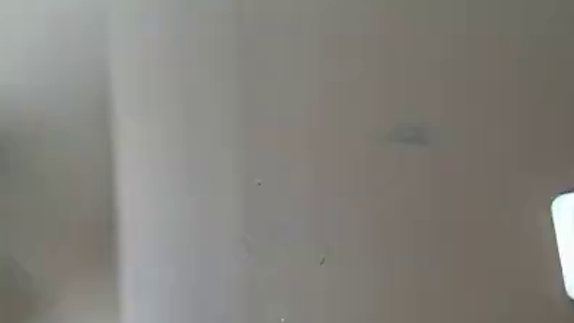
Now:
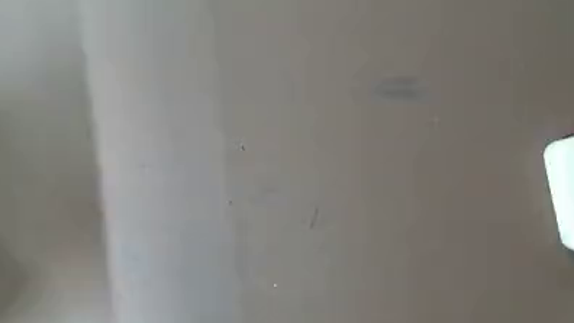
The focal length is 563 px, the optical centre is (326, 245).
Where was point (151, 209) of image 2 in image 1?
[164, 238]
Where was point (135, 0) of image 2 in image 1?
[163, 37]
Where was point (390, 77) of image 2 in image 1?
[405, 124]
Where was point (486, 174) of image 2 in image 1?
[494, 222]
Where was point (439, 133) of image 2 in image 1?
[450, 180]
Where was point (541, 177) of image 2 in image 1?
[548, 228]
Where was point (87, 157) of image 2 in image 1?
[106, 184]
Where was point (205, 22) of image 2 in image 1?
[229, 62]
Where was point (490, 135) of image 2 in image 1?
[500, 184]
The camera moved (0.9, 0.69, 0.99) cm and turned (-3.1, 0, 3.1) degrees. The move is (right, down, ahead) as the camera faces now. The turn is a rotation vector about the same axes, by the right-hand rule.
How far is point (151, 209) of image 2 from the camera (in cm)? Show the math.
Same point in image 1: (164, 238)
Lens distortion: small
Corrected for the turn = (164, 238) rotated by (3.1, 0, -3.1) degrees = (163, 216)
Parallax in x = 163 - 151 = 12 px
Pixels from centre = 163 - 326 = -163 px
Depth = (focal length · move right - pixels from centre · move ahead) / parallax = (563 · 0.9 - (-163) · 0.99) / 12 = (506.7 - (-161.37)) / 12 = 668.07 / 12 = 55.7 cm
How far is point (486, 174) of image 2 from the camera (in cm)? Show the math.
Same point in image 1: (494, 222)
Lens distortion: small
Corrected for the turn = (494, 222) rotated by (3.1, 0, -3.1) degrees = (492, 182)
Parallax in y = 182 - 174 = 8 px, too small to triangulate
Depth by eye ≈ 55.1 cm
